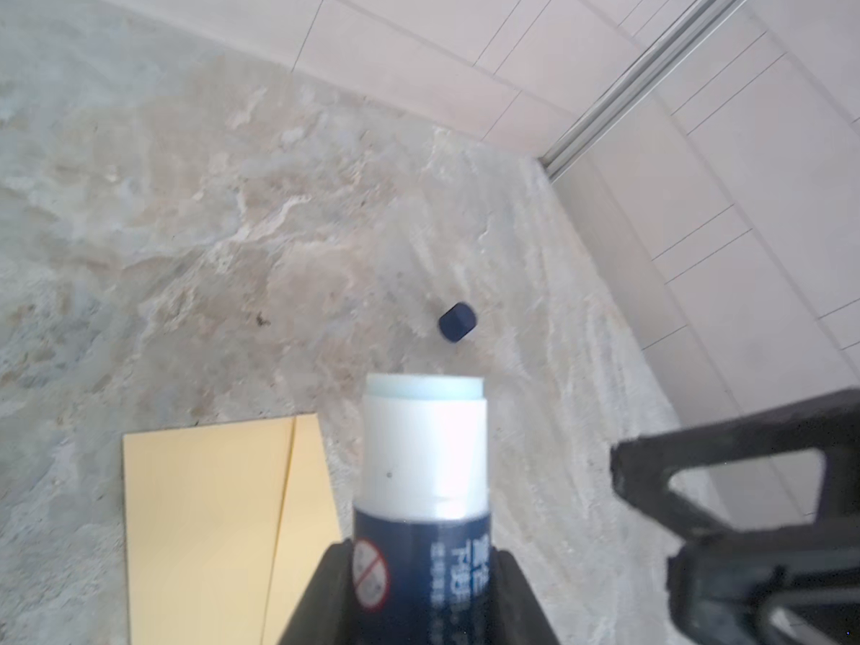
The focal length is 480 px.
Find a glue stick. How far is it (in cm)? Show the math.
Location: (420, 555)
Endpoints: (353, 534), (489, 534)
Span in the image = 489 - 353 = 136 px
Real span: about 2.3 cm
Depth = focal length * real span / span in the image = 480 * 2.3 / 136 = 8.1 cm
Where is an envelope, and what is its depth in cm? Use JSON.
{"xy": [233, 528], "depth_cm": 25.4}
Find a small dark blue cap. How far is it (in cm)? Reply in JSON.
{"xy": [458, 321], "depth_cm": 41.8}
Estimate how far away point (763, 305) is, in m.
0.594
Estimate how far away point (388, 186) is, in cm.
49.5
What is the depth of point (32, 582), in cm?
20.1
